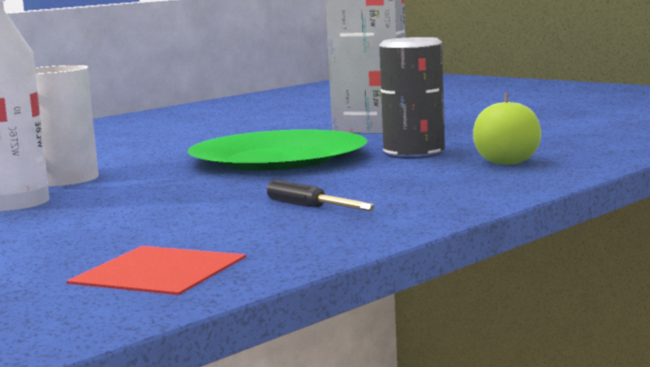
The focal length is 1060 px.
the bottle at (0,109)–the box at (356,40) distance: 18.3 inches
3D distance between the screwdriver at (309,196) and the can at (412,97): 9.1 inches
real distance pixel (67,75) to pixel (513,139): 17.5 inches
camera depth of pixel (67,75): 41.6 inches
pixel (427,45)–pixel (511,299) distance: 33.5 inches
